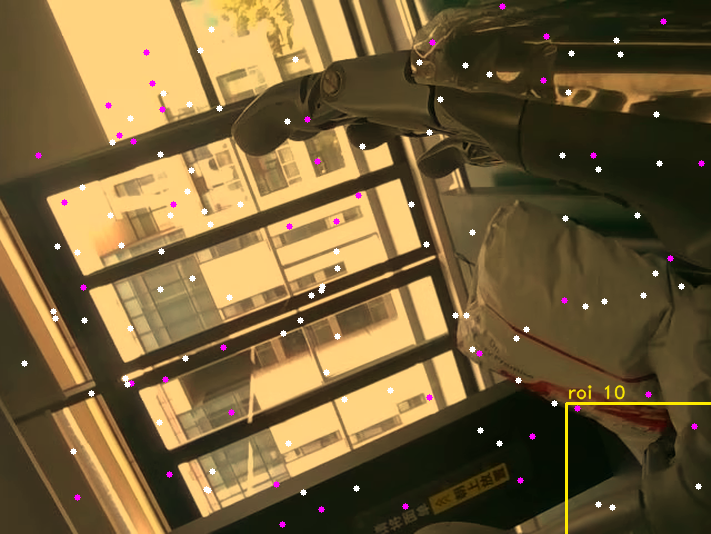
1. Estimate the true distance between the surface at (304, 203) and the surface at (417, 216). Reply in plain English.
The straight-line distance between the surface at (304, 203) and the surface at (417, 216) is 2 ft.
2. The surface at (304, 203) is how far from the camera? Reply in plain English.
The camera is separated from the surface at (304, 203) by 9 ft.
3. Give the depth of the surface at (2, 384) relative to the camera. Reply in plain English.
In camera coordinates, the surface at (2, 384) has a depth of 7 ft.
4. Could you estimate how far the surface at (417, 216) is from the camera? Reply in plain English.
Relative to the camera, the surface at (417, 216) sits at a depth of 9 ft.
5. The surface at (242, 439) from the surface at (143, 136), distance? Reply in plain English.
The vector from the surface at (242, 439) to the surface at (143, 136) has a length of 6 ft.
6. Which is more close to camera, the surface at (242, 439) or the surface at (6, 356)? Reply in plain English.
Looking at the surface at (242, 439) and the surface at (6, 356), what sits nearer the lens is the surface at (6, 356).
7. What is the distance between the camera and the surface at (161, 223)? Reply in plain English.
The scene depth at the surface at (161, 223) is 8 ft.
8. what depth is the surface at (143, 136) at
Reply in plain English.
Relative to the camera, the surface at (143, 136) sits at a depth of 8 ft.
